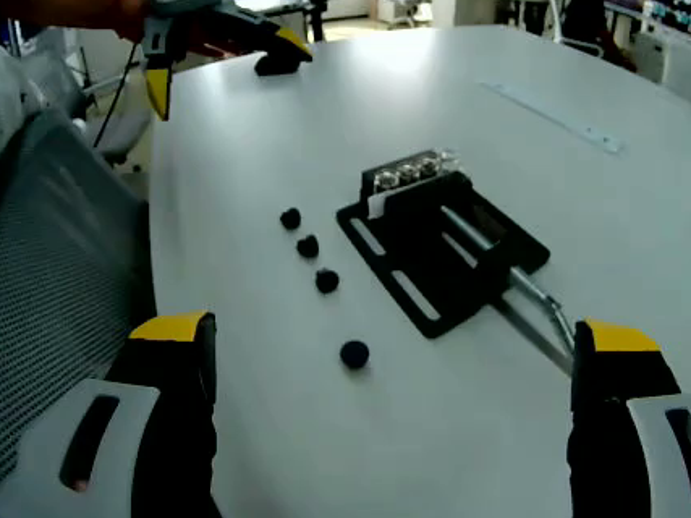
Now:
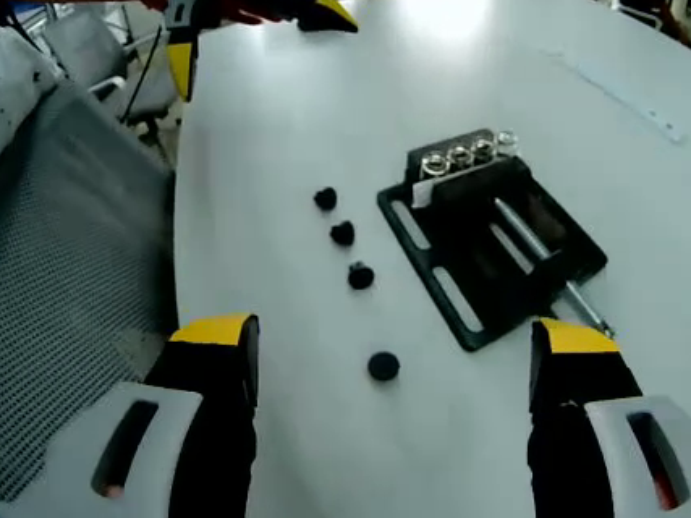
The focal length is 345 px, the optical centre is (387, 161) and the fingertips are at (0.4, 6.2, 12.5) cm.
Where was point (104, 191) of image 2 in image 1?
[82, 215]
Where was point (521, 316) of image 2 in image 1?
[477, 306]
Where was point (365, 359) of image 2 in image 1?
[337, 348]
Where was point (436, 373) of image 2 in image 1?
[401, 358]
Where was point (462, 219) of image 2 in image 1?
[415, 231]
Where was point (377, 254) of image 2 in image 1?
[340, 262]
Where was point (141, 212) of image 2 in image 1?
[115, 238]
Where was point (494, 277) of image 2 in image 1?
[449, 276]
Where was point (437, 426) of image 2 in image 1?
[406, 406]
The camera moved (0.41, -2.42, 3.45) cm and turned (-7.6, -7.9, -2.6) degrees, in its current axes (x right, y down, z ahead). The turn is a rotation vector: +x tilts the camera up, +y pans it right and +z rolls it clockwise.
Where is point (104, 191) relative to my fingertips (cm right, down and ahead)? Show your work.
Same point in image 1: (82, 215)
Lens distortion: too large to triangulate
Depth by eye ≈ 22.3 cm
Right of the camera ≈ -24.5 cm
Down from the camera ≈ 2.6 cm
From the fingertips = (right, down, depth) − fingertips = (-24.5, 2.6, 22.3) − (0.4, 6.2, 12.5) = (-24.9, -3.6, 9.8) cm
Is that point where the fingertips would close? no
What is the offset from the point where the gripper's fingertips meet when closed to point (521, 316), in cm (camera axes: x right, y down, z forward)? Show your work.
Same point in image 1: (477, 306)
Lens distortion: too large to triangulate
Depth by eye ≈ 19.7 cm
Right of the camera ≈ 8.8 cm
Down from the camera ≈ 10.1 cm
From the fingertips = (right, down, depth) − fingertips = (8.8, 10.1, 19.7) − (0.4, 6.2, 12.5) = (8.4, 3.9, 7.2) cm
Is that point where the fingertips would close? no
